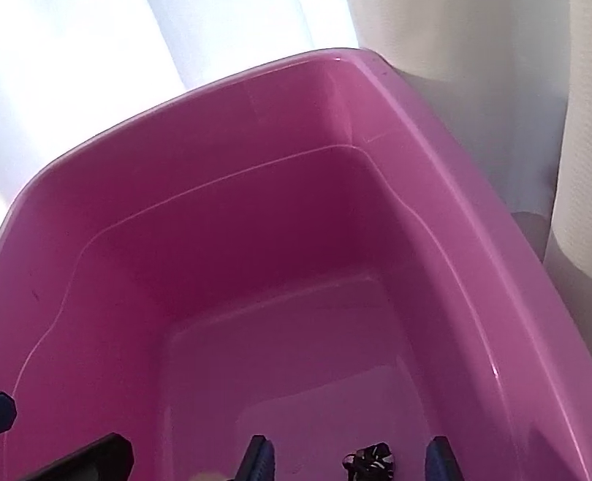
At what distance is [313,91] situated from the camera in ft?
0.875

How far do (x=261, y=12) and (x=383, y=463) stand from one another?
0.290m

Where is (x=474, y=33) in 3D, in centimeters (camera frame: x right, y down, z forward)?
(7.7, -10.1, 18.3)

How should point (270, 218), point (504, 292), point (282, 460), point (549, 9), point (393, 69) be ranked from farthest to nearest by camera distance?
point (270, 218) → point (282, 460) → point (393, 69) → point (549, 9) → point (504, 292)

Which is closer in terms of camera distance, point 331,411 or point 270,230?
point 331,411

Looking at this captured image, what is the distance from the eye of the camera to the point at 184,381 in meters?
0.347

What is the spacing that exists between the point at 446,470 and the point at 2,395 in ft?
0.642

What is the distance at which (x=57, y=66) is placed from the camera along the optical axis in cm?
29.2

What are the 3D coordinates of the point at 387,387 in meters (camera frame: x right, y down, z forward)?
(0.063, 0.100, 0.293)

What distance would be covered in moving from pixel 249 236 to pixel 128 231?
9.0 centimetres

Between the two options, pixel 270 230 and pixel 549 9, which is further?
pixel 270 230

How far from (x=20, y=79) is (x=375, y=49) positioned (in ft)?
0.843

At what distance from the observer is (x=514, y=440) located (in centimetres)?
12.3

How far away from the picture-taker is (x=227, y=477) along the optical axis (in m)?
0.280

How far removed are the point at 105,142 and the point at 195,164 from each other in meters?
0.063

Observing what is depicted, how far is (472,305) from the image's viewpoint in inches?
5.86

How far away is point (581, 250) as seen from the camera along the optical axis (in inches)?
4.40

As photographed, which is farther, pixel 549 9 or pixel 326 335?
pixel 326 335

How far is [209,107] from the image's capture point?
27.0cm

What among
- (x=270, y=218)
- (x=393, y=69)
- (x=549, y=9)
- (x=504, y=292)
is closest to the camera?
(x=504, y=292)

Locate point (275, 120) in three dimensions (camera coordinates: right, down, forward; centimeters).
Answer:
(-1.4, -7.6, 27.9)

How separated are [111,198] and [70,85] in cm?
10.5

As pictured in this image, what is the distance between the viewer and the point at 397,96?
0.196 meters
